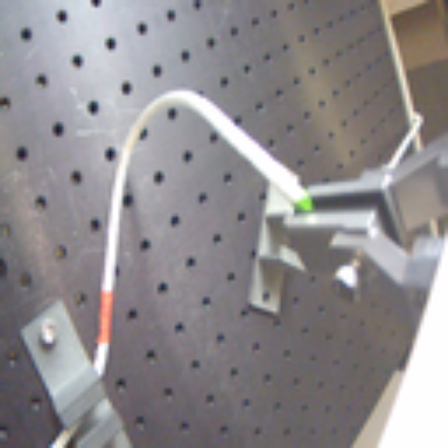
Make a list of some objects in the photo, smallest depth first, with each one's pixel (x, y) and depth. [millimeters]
1. gray metal bracket: [78, 393], 174 mm
2. gray metal bracket: [274, 257], 267 mm

